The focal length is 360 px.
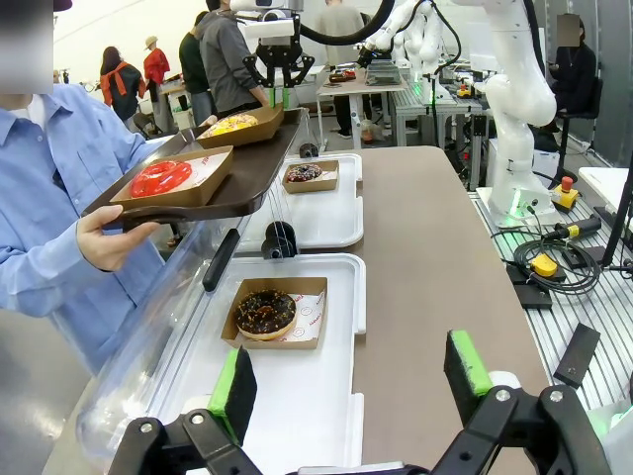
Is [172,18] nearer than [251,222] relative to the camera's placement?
No

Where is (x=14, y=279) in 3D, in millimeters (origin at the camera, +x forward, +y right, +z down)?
(363, -412, 50)

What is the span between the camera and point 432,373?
0.430m

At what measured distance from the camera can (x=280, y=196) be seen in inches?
33.53

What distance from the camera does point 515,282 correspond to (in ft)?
2.349

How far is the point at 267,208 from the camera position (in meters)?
0.809

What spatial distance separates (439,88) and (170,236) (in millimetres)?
2060

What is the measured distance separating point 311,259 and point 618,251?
0.838 m

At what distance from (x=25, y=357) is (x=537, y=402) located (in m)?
2.507

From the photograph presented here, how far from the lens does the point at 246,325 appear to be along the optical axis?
501 millimetres

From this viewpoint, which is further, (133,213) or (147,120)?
(147,120)

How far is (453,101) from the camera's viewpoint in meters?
2.120

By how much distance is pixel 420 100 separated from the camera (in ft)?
7.279

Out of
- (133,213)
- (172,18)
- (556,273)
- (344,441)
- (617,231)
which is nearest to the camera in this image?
(344,441)

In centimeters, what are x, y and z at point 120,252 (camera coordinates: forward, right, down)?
(39.6, -24.0, 1.3)

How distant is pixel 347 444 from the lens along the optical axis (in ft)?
1.135

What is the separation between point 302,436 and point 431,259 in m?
0.385

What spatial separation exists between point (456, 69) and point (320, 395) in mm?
3155

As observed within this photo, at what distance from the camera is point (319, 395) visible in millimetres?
420

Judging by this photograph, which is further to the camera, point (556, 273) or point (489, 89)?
point (489, 89)

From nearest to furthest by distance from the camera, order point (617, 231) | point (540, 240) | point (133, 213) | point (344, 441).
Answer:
point (344, 441), point (133, 213), point (617, 231), point (540, 240)

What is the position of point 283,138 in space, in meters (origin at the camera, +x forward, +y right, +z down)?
(0.610, -0.057, -0.183)

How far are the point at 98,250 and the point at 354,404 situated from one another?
0.355 meters
